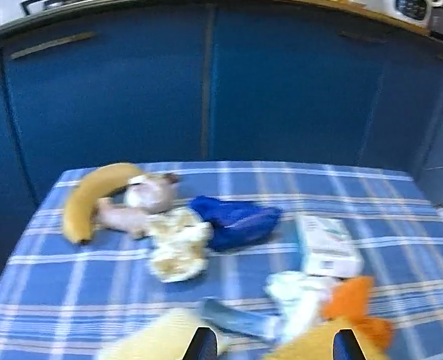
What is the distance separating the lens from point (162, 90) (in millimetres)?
586

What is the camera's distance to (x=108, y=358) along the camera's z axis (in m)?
0.187

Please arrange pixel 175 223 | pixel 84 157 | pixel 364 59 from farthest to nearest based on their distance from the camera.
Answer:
pixel 364 59 → pixel 84 157 → pixel 175 223

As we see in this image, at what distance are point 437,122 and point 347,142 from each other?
442mm

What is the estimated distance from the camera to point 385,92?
78.1 cm

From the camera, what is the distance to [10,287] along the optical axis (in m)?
0.264

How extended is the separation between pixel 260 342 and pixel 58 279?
206 millimetres

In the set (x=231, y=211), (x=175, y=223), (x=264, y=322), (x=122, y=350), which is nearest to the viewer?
(x=122, y=350)

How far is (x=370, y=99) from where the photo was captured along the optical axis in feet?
2.553

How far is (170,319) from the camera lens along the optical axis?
217mm

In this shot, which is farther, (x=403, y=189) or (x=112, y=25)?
(x=112, y=25)

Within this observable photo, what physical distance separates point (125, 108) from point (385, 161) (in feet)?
2.638

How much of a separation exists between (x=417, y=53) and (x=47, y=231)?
3.142 feet

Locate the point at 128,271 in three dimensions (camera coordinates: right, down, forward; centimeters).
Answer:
(-9.1, 8.3, 28.5)

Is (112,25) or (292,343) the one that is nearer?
(292,343)

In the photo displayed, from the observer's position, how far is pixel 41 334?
222 millimetres

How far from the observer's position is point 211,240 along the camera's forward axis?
0.303 m

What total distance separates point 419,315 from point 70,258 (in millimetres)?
356

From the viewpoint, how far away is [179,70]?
57.8cm

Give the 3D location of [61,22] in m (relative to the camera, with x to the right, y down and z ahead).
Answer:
(-0.279, -0.282, 0.445)

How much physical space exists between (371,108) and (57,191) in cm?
77.8

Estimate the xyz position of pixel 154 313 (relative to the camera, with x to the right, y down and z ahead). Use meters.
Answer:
(-0.060, 0.108, 0.246)

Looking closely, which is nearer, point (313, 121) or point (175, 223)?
point (175, 223)
